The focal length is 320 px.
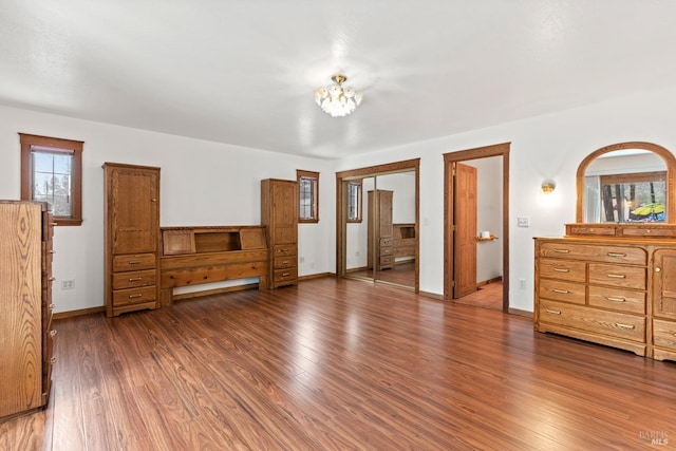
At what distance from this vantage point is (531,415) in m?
1.97

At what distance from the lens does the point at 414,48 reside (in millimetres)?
2355

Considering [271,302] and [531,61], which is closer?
[531,61]

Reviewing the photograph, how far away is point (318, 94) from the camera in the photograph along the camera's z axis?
285 cm

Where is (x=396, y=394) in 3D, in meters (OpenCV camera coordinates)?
(0.41, 1.19, 2.22)

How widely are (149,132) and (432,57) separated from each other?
13.5 ft

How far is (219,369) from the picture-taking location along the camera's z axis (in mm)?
2607

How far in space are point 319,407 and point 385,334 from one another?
1457mm

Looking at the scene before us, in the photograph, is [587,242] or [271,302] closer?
[587,242]

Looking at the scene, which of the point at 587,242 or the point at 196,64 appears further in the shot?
the point at 587,242

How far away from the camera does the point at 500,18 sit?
2.01 meters

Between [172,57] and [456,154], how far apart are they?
12.6 feet

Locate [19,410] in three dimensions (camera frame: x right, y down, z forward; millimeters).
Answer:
(-1997, 1159, 1981)

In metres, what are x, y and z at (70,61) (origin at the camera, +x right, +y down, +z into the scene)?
(-2.19, -1.34, 2.59)

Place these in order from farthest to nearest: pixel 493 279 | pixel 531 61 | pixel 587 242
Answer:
1. pixel 493 279
2. pixel 587 242
3. pixel 531 61

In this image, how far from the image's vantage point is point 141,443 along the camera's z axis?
1.75 meters

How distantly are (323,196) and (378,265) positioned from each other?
1876 millimetres

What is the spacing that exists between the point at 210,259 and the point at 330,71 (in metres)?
3.47

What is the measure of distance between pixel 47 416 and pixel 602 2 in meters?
4.24

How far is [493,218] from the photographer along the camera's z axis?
632 cm

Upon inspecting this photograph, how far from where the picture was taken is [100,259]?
429cm

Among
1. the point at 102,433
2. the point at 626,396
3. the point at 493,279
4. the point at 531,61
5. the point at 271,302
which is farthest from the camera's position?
the point at 493,279

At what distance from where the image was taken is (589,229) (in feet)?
11.3
